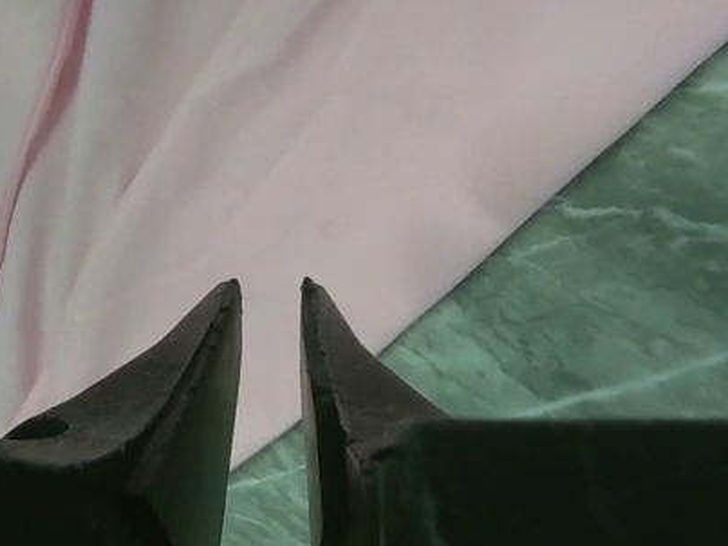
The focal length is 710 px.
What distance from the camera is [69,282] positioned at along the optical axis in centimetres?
29.3

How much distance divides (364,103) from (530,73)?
0.047 meters

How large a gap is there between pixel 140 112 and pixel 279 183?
0.058m

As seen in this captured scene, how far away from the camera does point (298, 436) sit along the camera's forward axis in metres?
0.271

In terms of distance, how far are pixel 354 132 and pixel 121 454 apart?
0.507ft

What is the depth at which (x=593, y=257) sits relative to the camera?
0.194 metres

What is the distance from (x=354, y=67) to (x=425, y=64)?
0.069 ft

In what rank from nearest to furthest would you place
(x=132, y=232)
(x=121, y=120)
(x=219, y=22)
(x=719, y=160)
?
(x=719, y=160), (x=219, y=22), (x=121, y=120), (x=132, y=232)

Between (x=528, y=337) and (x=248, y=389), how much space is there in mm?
112

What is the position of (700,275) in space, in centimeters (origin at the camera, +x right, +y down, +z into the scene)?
(8.3, 0.0, 18.5)

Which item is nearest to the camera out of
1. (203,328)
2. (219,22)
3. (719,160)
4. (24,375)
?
(203,328)

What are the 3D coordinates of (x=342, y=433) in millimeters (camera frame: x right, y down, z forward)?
(-2, 17, 77)

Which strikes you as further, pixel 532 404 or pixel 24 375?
pixel 24 375

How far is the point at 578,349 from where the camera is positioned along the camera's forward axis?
0.681 feet

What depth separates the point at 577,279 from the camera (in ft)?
0.652

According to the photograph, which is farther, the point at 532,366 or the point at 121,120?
the point at 121,120

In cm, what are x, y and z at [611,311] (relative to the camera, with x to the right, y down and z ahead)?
(6.6, 1.0, 19.9)

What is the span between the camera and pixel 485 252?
0.675 ft

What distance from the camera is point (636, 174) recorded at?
0.180 metres

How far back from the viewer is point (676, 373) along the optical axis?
19.9cm

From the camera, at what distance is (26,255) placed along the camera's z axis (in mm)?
299

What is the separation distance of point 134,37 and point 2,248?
0.443ft

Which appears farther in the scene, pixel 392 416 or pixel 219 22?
pixel 219 22
